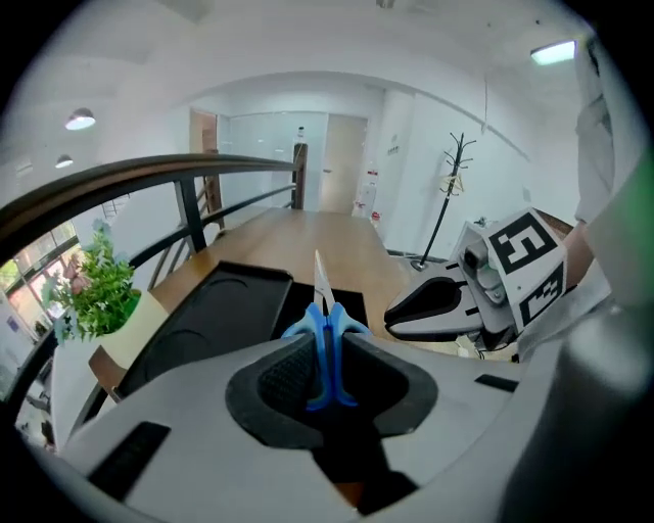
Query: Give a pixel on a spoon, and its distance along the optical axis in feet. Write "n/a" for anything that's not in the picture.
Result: n/a
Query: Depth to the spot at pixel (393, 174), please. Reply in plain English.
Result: About 7.6 ft from the camera.
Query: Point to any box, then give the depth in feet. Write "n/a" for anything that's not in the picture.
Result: (204, 327), 0.5 ft
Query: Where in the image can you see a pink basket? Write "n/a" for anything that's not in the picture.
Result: n/a
